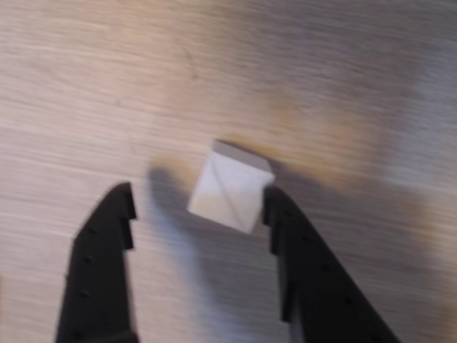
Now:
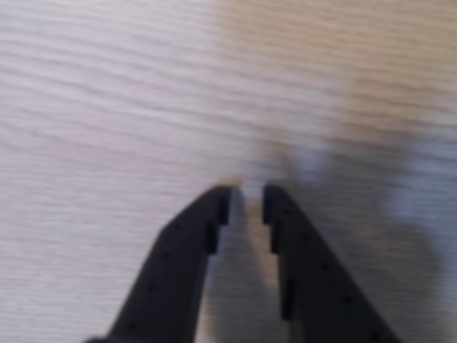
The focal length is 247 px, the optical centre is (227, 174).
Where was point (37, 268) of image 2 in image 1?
out of view
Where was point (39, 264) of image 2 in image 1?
out of view
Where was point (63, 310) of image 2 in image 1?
out of view
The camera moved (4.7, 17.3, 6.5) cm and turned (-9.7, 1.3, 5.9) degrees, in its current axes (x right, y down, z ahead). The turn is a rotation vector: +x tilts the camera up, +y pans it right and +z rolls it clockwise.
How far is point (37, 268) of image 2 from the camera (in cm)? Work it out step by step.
Same point in image 1: out of view, so can't triangulate
Depth by eye ≈ 12.2 cm
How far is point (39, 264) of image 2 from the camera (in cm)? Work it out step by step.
Same point in image 1: out of view, so can't triangulate
Depth by eye ≈ 12.2 cm
